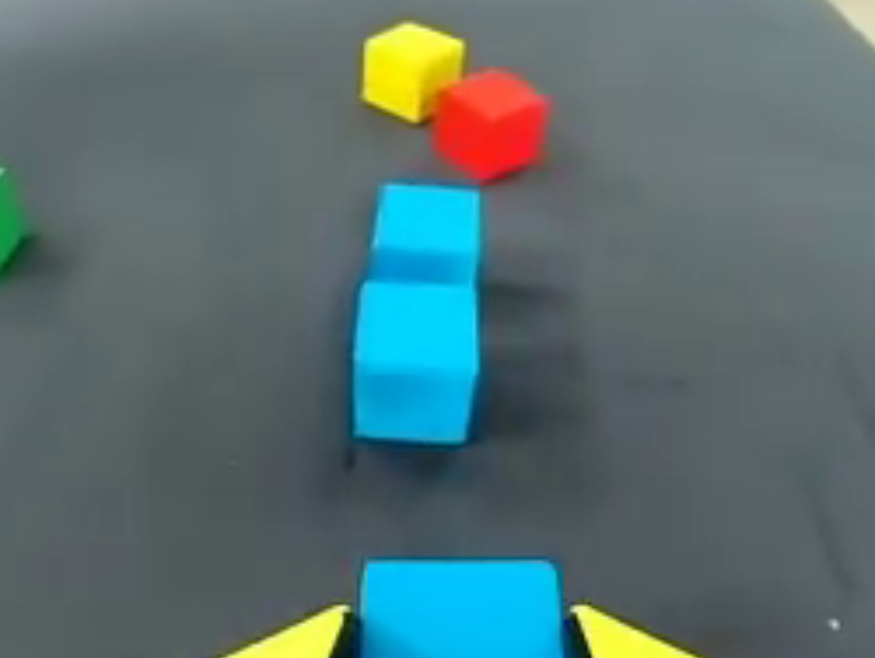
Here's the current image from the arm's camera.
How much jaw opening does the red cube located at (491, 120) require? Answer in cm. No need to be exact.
Just about 4 cm.
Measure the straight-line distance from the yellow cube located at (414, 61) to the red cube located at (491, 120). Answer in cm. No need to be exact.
~5 cm
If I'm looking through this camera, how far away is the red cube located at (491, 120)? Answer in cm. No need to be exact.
The red cube located at (491, 120) sits about 26 cm away.
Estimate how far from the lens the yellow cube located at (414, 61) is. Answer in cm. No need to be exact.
It's roughly 29 cm from the lens.
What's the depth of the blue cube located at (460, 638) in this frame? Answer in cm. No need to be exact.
It's about 10 cm away.
